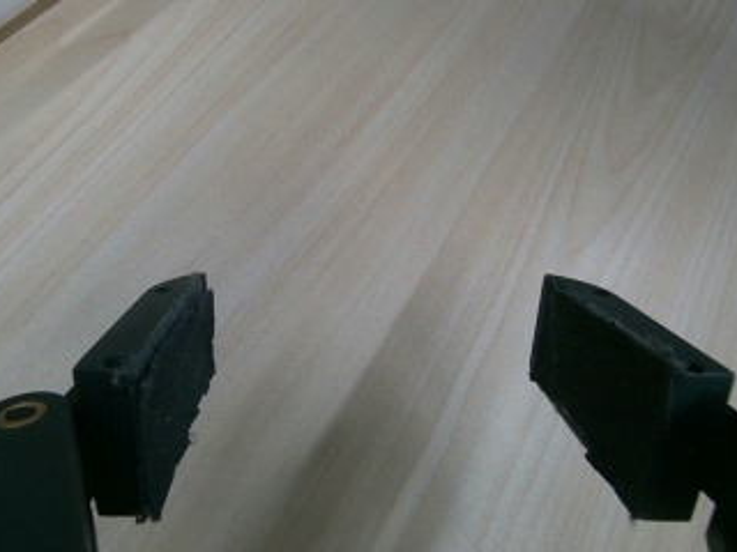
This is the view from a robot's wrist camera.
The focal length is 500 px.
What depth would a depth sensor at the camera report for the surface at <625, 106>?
0.195 metres

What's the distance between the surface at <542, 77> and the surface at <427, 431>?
0.140 metres

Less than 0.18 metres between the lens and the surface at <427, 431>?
yes

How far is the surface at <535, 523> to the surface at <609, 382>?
0.069 metres

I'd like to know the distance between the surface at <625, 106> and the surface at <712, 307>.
0.080 metres

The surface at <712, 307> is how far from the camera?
0.167 metres

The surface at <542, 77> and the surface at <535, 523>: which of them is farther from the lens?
the surface at <542, 77>

